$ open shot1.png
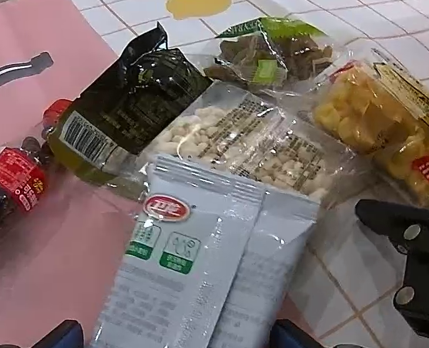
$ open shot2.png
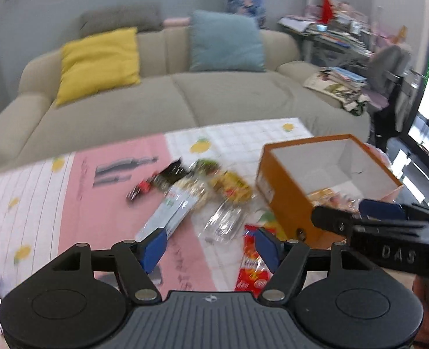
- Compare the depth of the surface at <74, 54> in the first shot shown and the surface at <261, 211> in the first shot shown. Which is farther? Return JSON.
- {"value": "surface at <74, 54> in the first shot shown"}
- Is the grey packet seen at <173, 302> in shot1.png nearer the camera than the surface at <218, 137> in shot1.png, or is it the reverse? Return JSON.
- {"value": "grey packet seen at <173, 302> in shot1.png"}
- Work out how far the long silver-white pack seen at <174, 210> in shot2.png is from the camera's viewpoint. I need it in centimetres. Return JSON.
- {"value_cm": 40.8}
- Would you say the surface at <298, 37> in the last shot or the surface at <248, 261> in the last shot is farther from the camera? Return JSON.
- {"value": "surface at <298, 37> in the last shot"}
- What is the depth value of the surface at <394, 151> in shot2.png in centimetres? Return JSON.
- {"value_cm": 160.2}
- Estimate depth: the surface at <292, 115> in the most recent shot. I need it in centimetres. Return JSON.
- {"value_cm": 84.3}
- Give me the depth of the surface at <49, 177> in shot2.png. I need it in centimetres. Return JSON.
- {"value_cm": 49.1}
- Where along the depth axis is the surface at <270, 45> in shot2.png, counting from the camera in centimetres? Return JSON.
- {"value_cm": 129.2}
